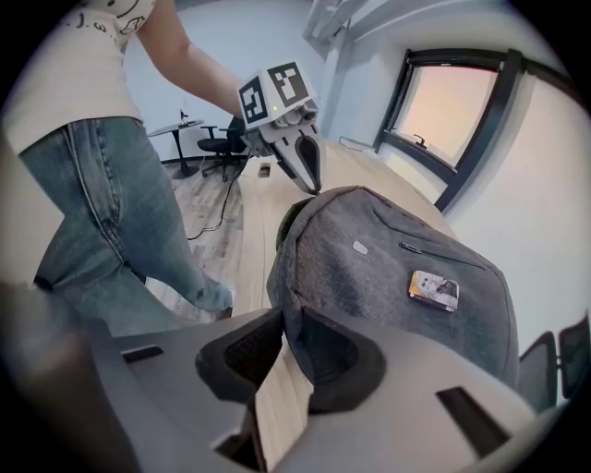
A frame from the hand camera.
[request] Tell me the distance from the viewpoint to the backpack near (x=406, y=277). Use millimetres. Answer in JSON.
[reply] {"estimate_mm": 152}
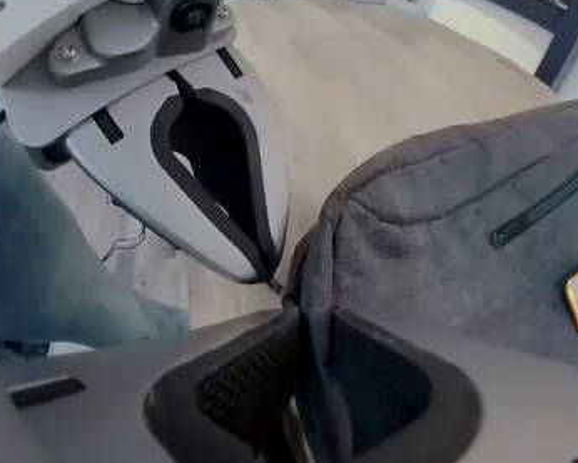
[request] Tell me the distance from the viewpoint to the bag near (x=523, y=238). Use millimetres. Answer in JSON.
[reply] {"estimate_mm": 134}
